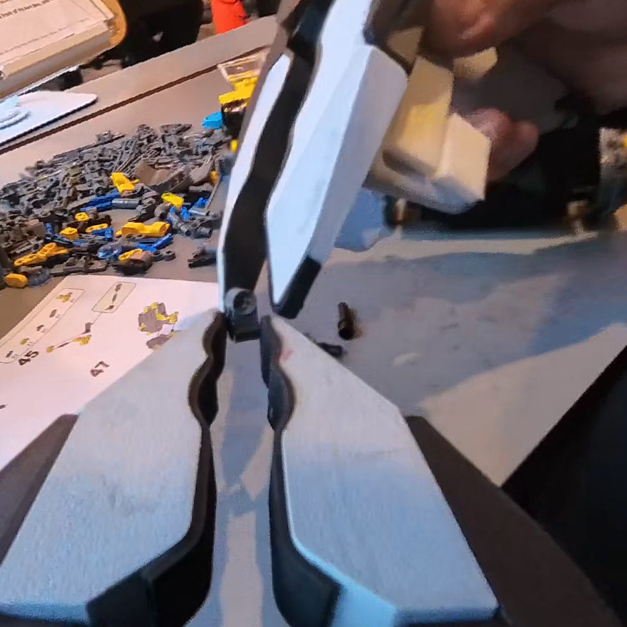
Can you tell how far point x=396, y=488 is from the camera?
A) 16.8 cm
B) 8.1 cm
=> B) 8.1 cm
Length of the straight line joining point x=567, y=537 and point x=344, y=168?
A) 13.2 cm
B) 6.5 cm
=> A) 13.2 cm
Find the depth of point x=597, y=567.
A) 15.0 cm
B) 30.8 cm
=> A) 15.0 cm
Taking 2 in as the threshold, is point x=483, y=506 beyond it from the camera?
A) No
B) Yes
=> B) Yes
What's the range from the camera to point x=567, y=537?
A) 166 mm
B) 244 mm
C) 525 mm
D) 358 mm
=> A) 166 mm
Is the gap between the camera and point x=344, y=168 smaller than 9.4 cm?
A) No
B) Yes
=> A) No
